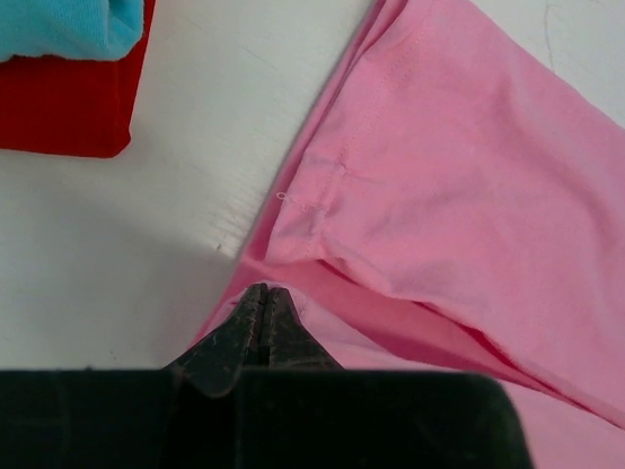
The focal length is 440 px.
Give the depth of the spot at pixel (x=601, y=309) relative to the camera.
25.0 centimetres
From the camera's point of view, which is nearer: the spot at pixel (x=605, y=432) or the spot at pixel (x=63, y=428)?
the spot at pixel (x=63, y=428)
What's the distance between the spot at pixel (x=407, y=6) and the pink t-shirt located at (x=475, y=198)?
9.6 centimetres
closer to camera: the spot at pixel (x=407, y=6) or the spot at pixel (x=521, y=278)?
the spot at pixel (x=407, y=6)
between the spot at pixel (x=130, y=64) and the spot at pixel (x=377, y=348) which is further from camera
the spot at pixel (x=377, y=348)
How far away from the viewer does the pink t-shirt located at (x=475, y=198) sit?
22.7 centimetres
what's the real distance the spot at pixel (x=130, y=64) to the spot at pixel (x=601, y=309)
26.7 centimetres
